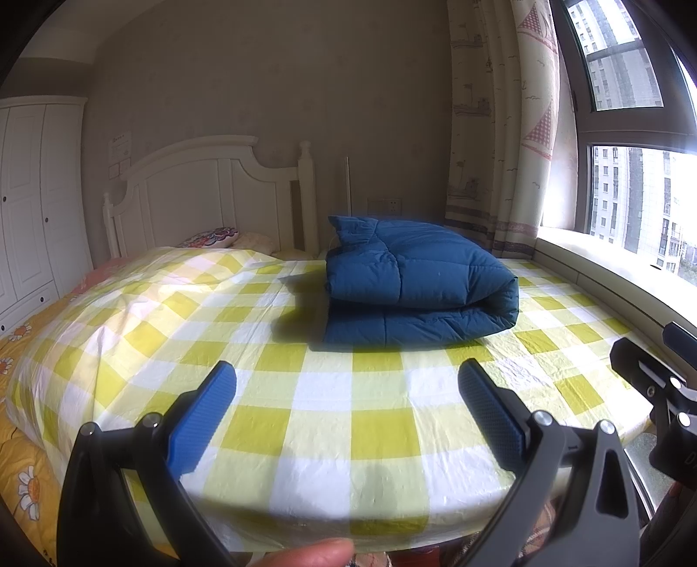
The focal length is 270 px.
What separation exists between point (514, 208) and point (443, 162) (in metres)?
0.718

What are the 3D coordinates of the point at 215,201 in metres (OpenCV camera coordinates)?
(-0.710, -0.462, 1.277)

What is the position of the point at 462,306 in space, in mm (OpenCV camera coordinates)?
(151, 25, 331)

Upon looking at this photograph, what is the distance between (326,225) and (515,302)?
114.7cm

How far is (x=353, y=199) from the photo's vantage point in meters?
1.308

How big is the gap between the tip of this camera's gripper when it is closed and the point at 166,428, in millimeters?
90

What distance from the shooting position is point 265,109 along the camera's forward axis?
112.9 centimetres

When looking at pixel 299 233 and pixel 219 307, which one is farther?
pixel 299 233

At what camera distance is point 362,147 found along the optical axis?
1206 mm

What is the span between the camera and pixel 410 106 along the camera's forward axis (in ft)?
3.623

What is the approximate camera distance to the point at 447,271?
323mm

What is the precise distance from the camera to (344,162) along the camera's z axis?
1233 mm

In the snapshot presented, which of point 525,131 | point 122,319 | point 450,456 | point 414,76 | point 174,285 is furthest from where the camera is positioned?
point 414,76

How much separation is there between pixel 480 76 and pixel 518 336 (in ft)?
3.621

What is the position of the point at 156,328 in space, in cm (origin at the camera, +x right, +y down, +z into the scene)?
(-29.8, 6.4, 34.0)

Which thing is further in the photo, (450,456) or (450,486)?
(450,456)

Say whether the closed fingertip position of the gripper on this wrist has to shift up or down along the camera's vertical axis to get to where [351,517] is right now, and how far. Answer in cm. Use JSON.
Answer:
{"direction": "down", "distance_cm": 14.1}

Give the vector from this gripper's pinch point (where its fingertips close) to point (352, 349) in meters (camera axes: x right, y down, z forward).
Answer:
(0.007, 0.048, 0.222)

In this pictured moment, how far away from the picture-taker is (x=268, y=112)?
1135 mm

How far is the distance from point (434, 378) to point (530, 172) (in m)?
0.629

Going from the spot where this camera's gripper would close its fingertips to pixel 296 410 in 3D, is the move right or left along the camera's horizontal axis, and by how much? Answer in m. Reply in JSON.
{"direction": "left", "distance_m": 0.054}

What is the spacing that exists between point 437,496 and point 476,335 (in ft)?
0.724

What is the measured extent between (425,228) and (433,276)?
14.4cm

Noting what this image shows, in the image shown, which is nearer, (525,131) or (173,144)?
(525,131)

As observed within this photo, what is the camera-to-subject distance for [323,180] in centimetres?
127.3

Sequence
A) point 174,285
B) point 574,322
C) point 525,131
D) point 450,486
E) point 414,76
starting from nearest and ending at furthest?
point 450,486 → point 574,322 → point 174,285 → point 525,131 → point 414,76

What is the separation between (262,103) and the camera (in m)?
1.113
